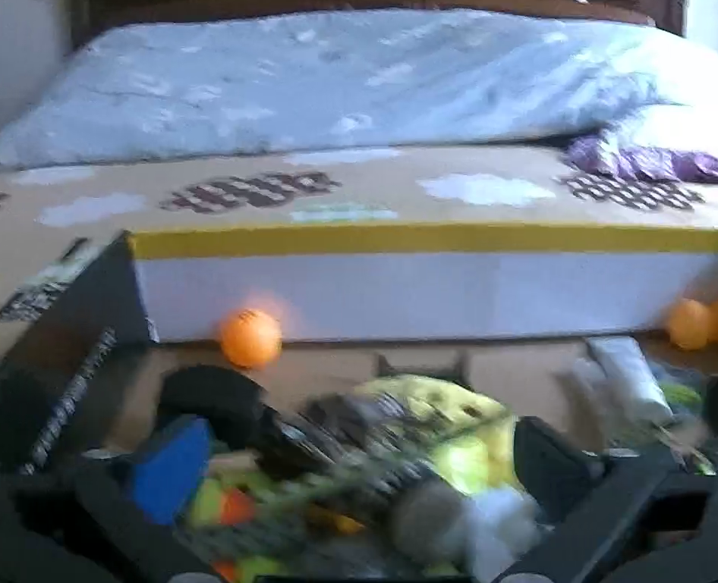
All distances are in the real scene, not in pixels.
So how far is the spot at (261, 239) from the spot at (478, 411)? 18.8 cm.
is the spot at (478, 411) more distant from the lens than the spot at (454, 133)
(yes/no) No.
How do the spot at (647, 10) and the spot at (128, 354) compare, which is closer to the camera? The spot at (128, 354).
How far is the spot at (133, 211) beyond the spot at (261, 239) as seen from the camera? 40.2 cm.
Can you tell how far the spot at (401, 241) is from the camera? 38.2 cm.
